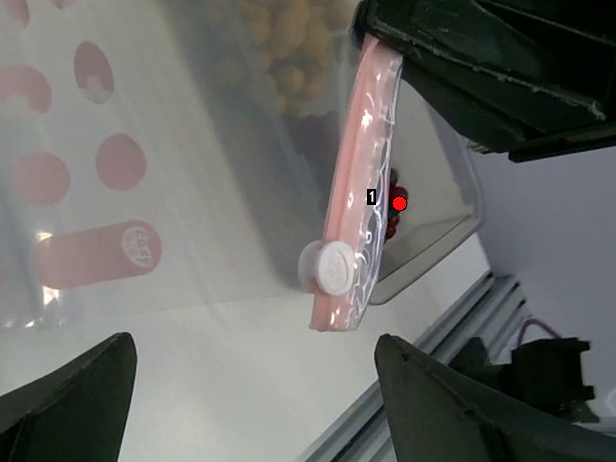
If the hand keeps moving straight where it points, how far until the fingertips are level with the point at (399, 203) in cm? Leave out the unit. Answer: 28.4
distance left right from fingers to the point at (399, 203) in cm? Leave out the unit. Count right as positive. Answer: +12.6
